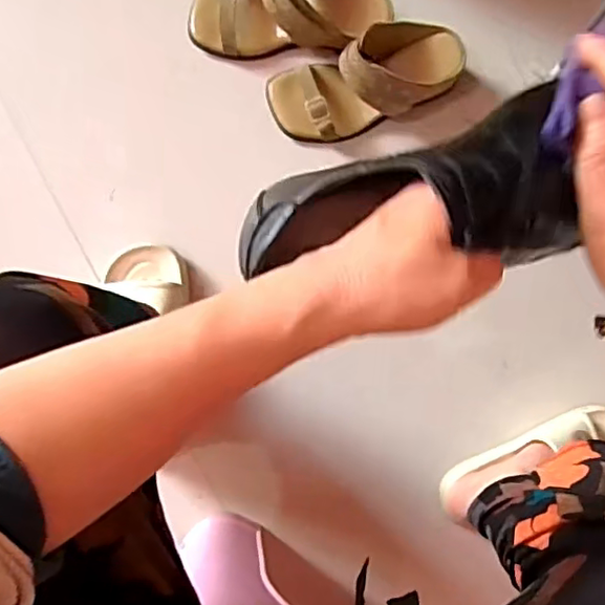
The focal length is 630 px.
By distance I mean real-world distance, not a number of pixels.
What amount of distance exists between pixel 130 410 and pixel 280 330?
0.073m

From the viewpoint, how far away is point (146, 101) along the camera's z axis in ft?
2.802

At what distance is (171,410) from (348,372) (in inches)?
21.69

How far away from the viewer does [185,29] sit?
85.9cm

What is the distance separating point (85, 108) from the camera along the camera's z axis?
0.860 metres

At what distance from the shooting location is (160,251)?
0.810m

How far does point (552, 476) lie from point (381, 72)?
1.637ft

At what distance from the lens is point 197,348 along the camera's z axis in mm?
288

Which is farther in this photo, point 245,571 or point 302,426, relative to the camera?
point 302,426

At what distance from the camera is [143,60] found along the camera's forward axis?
33.68 inches

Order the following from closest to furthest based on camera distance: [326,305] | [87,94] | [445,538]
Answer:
[326,305] < [445,538] < [87,94]

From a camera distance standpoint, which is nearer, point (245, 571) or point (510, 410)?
point (245, 571)

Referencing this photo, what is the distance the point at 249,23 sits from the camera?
855mm

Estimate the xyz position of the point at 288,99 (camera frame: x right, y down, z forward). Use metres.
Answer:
(-0.009, -0.238, 0.833)

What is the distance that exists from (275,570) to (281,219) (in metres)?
0.468

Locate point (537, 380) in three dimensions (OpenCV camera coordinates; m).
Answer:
(0.306, 0.101, 0.779)

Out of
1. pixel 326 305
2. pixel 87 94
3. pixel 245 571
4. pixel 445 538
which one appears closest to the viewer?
pixel 326 305

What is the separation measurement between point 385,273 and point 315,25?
58.6cm

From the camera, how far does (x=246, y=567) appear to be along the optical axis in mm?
660

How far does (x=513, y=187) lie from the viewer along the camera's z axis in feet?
1.026

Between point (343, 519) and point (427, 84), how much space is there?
22.03 inches

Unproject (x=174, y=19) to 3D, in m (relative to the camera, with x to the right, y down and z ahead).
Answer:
(-0.144, -0.327, 0.859)

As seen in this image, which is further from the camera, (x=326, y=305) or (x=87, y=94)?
(x=87, y=94)
